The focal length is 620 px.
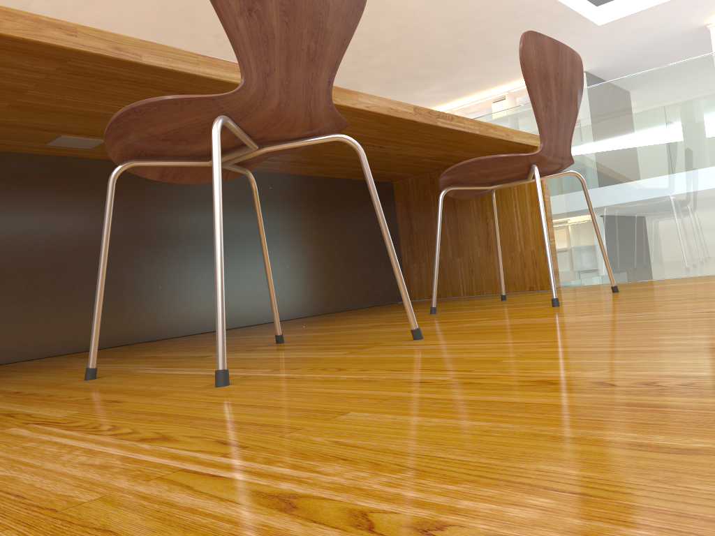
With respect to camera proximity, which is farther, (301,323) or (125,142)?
(301,323)

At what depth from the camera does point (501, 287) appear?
2.02 m

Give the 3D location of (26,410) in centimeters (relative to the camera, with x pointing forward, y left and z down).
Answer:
(73, 39, 17)

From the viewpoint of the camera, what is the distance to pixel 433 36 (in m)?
7.15

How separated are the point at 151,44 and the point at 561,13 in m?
6.61

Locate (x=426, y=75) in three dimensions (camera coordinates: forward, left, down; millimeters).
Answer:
(8301, -931, -2579)

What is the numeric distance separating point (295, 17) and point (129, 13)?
5.95 meters

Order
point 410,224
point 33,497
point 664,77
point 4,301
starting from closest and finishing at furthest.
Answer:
1. point 33,497
2. point 4,301
3. point 664,77
4. point 410,224

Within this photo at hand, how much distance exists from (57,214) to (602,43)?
25.0 feet

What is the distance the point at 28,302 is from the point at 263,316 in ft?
2.63

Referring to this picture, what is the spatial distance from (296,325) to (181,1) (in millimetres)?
5125

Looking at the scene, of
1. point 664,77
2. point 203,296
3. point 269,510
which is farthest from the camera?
point 664,77

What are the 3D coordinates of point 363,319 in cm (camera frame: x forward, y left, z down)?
(184, -2, 15)

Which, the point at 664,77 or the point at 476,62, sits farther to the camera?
the point at 476,62

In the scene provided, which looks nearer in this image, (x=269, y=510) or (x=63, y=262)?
(x=269, y=510)

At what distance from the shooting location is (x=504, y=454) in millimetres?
355

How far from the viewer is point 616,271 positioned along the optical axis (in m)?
2.36

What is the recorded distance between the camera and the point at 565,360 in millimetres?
666

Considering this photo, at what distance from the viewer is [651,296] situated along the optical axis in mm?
1483

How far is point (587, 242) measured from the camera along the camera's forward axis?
2.42 m

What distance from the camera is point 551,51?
5.27 ft

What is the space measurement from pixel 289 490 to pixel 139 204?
1.74 meters

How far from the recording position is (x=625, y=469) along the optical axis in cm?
31
